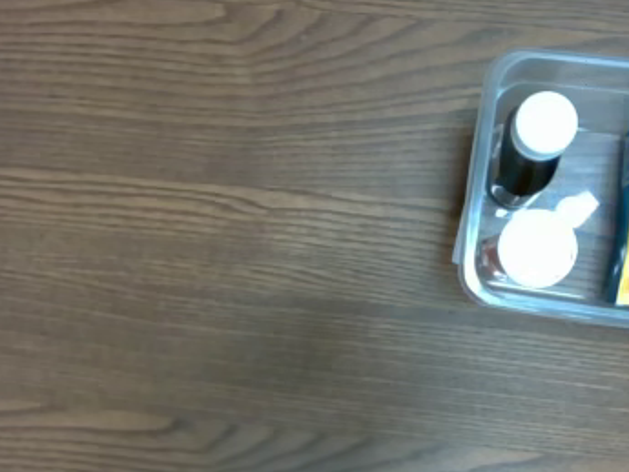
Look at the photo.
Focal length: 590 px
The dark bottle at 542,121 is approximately 3.1 cm in width.
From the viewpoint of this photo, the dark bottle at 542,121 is 28.3 cm away.
